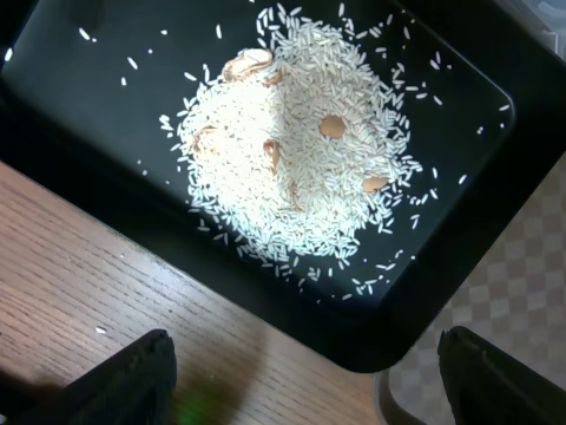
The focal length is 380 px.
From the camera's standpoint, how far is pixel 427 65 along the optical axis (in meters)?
0.21

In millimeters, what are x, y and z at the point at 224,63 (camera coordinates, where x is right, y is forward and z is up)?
(-31, 206, 80)

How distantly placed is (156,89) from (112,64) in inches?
1.00

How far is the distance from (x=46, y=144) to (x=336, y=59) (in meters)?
0.16

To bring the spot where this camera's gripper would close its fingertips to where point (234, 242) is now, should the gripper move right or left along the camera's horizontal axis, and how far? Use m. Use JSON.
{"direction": "left", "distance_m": 0.033}

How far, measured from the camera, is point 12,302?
236mm

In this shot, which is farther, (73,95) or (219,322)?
(219,322)

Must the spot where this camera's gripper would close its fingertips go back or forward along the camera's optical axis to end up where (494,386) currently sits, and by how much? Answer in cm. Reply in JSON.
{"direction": "back", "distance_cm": 2.4}

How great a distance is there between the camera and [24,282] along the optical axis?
23.3cm

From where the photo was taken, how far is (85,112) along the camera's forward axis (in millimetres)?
212

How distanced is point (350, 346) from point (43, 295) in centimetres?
18.5

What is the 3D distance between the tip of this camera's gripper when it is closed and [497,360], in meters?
0.04

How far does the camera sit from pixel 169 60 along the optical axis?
0.21 meters

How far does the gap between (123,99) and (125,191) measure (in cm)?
5.0

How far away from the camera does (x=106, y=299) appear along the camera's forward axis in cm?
23.6

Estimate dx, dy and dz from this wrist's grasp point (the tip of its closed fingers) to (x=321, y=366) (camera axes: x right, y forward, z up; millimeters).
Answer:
(21, 152, -66)

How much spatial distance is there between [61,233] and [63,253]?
0.040ft

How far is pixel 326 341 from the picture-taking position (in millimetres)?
213

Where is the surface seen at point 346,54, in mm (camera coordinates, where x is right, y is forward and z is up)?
(34, 205, 85)

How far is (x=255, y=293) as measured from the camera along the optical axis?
0.21 meters

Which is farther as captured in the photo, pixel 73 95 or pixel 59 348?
pixel 59 348

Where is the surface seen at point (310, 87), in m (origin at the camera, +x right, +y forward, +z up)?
(0.015, 0.207, 0.067)

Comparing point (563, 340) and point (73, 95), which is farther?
point (563, 340)

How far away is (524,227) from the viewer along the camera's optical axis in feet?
0.74

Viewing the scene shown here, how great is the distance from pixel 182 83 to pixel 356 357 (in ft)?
0.58
